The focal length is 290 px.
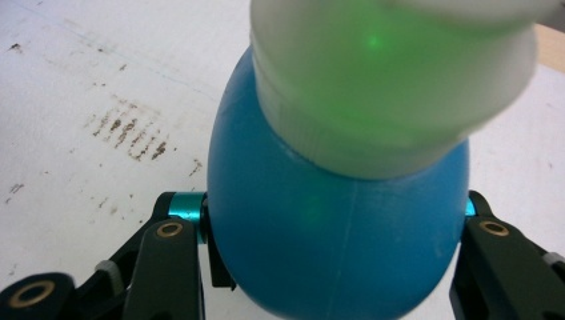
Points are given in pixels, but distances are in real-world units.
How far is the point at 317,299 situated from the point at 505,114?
288 millimetres

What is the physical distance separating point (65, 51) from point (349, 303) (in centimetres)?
32.2

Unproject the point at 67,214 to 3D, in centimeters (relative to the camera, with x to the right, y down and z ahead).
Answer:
(-15.3, 3.9, 20.5)

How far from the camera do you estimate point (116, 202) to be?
8.28 inches

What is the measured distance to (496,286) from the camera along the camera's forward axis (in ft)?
0.178

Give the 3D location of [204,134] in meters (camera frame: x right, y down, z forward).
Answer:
(-0.063, -0.021, 0.237)

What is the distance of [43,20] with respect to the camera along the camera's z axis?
0.278 m

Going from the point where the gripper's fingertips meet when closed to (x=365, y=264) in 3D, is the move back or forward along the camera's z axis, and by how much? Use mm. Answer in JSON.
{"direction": "back", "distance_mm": 51}

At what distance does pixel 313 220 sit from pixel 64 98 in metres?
0.274

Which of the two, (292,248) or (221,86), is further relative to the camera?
(221,86)

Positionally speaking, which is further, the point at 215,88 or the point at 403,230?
the point at 215,88

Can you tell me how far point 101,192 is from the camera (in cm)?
21.3

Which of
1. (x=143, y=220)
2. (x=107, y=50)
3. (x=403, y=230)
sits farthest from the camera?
(x=107, y=50)

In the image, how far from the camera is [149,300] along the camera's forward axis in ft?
0.154

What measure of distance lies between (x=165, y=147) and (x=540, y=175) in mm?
309

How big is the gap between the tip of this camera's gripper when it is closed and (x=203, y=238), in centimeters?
4.7

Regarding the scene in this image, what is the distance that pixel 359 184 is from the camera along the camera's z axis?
5.8 cm

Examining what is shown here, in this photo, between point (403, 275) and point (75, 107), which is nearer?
point (403, 275)

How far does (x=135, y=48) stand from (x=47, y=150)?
116 mm

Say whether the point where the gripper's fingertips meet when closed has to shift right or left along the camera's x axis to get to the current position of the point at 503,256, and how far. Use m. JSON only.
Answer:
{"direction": "right", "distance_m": 0.038}

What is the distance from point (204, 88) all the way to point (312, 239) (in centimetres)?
22.3

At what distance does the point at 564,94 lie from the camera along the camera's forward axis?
10.90 inches

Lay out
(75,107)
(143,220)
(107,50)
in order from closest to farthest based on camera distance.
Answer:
(143,220), (75,107), (107,50)

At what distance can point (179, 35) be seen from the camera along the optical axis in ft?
0.919

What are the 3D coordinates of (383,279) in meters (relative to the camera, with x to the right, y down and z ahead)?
(0.022, 0.026, 0.063)

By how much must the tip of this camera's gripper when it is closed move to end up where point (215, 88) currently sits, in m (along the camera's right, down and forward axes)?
(-0.068, -0.069, 0.143)

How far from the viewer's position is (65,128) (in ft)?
0.763
